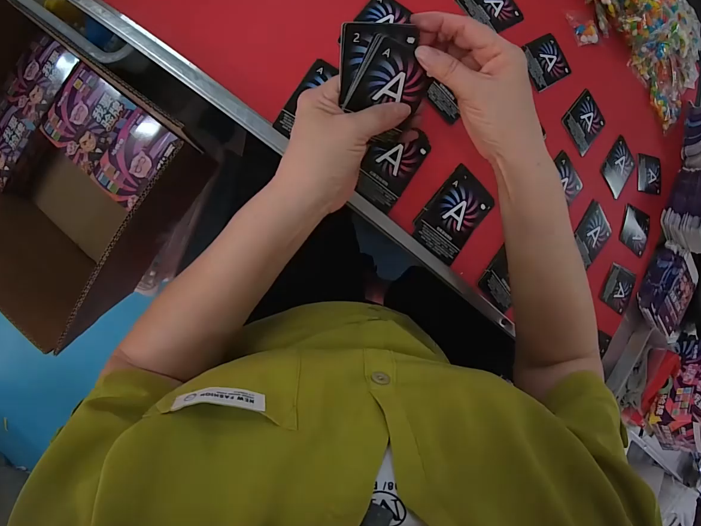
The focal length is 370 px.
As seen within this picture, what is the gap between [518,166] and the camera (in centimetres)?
24.1

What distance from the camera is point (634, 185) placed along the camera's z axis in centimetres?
43.8

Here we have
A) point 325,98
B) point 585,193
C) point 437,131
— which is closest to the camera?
point 325,98

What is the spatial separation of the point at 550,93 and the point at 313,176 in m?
0.34

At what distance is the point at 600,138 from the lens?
1.327ft

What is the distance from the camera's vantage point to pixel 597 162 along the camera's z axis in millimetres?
409

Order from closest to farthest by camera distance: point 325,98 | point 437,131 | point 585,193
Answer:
point 325,98 → point 437,131 → point 585,193

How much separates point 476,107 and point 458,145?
0.442 feet

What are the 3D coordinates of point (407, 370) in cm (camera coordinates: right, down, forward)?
(4.0, 7.6, 25.2)

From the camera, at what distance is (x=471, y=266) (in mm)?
386

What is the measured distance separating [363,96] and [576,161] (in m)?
0.32

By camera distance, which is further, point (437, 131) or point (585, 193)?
point (585, 193)

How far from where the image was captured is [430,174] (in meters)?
0.36

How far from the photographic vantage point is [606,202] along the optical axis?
42.7 cm

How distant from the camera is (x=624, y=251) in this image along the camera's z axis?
0.45 m

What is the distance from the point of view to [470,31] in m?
0.21

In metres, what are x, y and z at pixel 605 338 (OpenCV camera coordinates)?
(0.399, 0.128, 0.470)

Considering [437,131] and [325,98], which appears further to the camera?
[437,131]

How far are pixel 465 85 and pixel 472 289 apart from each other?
9.01 inches

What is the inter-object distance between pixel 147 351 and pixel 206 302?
70 millimetres

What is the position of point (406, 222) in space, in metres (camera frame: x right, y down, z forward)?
(0.056, -0.040, 0.363)

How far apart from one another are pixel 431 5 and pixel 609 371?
1.965 feet
